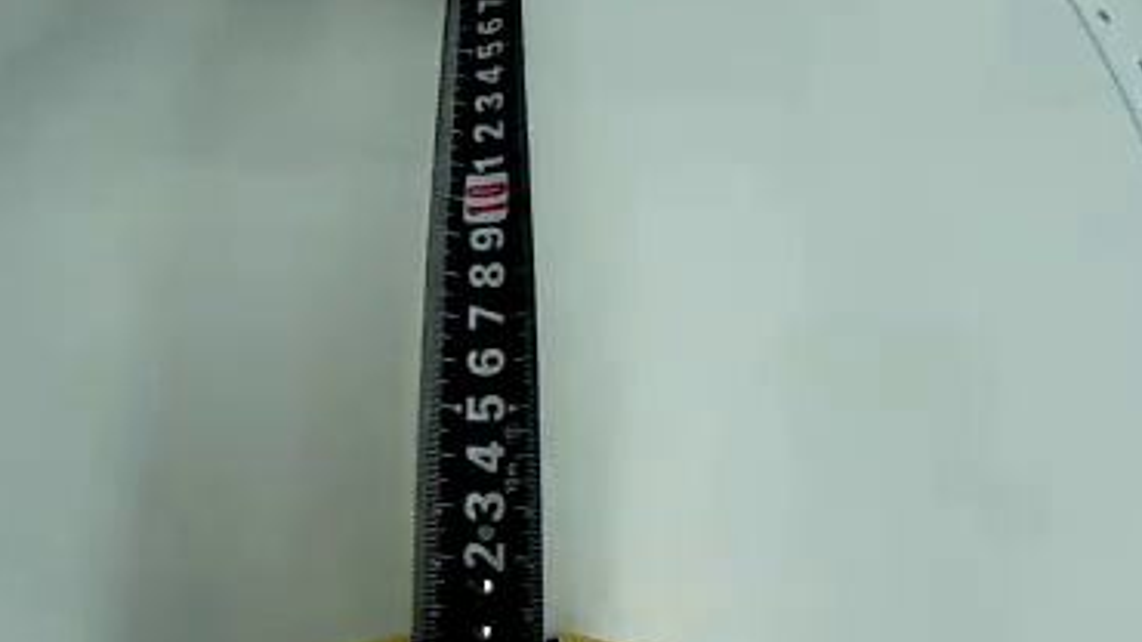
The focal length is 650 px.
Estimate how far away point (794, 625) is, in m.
0.127
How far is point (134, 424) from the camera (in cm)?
14.8
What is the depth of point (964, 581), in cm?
12.6
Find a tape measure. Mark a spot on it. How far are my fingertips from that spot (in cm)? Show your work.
Where the fingertips would meet: at (515, 629), depth ≈ 12.5 cm
Tape measure: at (479, 587), depth ≈ 11.3 cm
Ahead = object depth − fingertip depth = 11.3 − 12.5 = -1.2 cm
Right of the fingertips ≈ -0.7 cm
Down from the fingertips ≈ -1.5 cm
Total distance = √(ahead² + right² + down²) = √((-1.2)² + (-0.7)² + (-1.5)²) = 2.0 cm
